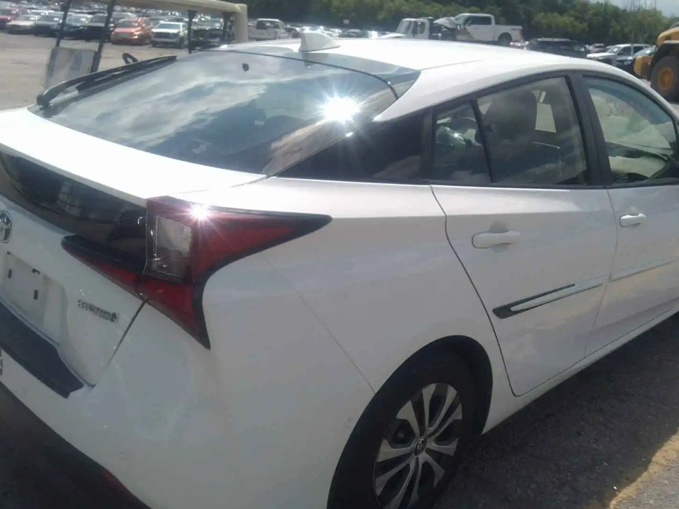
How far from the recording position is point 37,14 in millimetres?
52764

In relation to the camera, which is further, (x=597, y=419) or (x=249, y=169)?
(x=597, y=419)

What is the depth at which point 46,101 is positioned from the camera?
3.30m

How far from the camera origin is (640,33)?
71.6 metres

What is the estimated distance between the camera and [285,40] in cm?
390

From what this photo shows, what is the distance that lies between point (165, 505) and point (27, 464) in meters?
1.22

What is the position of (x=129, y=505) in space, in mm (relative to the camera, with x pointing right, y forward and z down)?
(-581, 2136, 696)

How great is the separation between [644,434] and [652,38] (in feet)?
251

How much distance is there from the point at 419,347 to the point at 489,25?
47524mm

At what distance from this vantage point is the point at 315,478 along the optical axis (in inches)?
90.4

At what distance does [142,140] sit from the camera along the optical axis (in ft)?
8.71

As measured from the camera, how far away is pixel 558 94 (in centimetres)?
343

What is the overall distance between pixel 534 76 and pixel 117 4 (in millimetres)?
6031

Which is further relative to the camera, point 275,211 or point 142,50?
point 142,50

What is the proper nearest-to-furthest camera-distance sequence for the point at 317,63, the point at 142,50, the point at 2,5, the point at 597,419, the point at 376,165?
the point at 376,165, the point at 317,63, the point at 597,419, the point at 142,50, the point at 2,5

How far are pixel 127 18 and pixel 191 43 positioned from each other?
4345cm

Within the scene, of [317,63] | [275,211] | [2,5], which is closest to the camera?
[275,211]

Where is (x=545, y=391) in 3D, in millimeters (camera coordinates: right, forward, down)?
(903, 3346, 602)

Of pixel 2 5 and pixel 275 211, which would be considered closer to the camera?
pixel 275 211

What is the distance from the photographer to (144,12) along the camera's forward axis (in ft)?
212

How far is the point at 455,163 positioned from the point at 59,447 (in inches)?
63.9

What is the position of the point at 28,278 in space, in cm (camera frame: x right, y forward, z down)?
(-100, 250, 8)

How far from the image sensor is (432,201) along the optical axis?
259cm
